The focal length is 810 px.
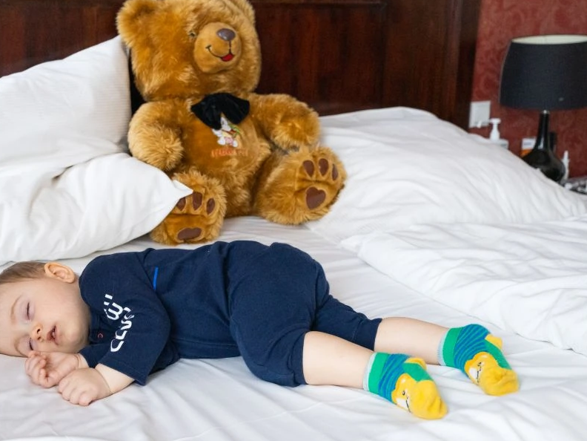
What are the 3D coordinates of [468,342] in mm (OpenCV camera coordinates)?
(271, 189, 1245)

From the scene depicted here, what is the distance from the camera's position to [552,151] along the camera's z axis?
110 inches

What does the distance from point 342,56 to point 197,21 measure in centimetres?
59

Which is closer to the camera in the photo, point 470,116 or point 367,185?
point 367,185

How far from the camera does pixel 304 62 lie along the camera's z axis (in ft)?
7.91

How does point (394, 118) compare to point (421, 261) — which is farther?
point (394, 118)

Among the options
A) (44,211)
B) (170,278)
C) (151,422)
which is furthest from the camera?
(44,211)

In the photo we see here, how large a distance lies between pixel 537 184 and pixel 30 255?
1309 millimetres

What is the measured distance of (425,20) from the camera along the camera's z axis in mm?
2641

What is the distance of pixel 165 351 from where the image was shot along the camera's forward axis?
4.45 feet

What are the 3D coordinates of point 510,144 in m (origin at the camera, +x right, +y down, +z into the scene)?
(0.80, -0.28, 2.99)

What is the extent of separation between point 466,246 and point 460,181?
1.03 ft

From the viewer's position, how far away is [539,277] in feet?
5.27

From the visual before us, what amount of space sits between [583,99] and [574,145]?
1.77ft

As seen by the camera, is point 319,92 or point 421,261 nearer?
point 421,261

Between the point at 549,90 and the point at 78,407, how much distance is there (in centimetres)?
196

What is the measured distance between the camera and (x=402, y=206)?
6.52ft

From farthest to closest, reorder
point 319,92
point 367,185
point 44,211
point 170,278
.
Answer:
point 319,92, point 367,185, point 44,211, point 170,278

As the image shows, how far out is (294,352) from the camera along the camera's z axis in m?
1.24

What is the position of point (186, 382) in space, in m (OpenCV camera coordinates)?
(-0.17, 0.26, 1.28)

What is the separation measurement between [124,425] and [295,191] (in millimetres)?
994

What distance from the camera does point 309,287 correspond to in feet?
4.51

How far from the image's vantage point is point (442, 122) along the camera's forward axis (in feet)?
7.95
